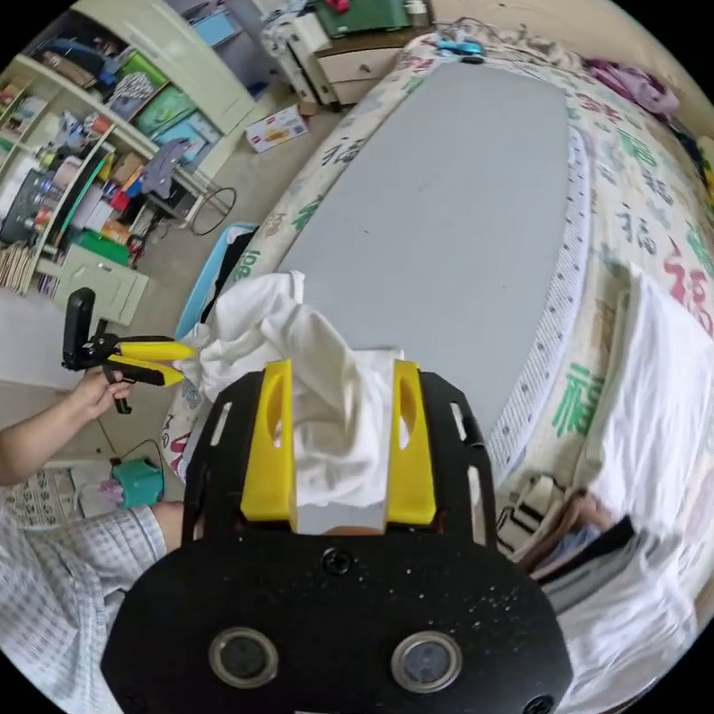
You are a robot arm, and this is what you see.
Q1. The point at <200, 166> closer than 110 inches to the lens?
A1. yes

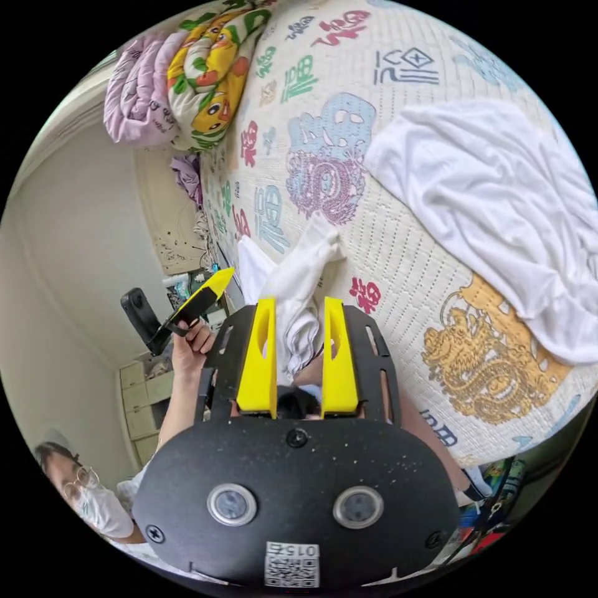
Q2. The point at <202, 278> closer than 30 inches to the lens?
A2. no

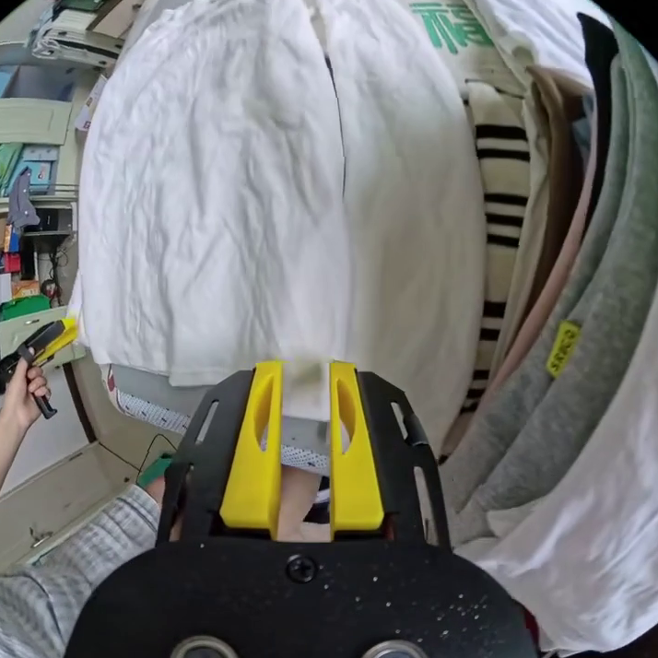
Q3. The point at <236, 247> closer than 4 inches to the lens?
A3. no

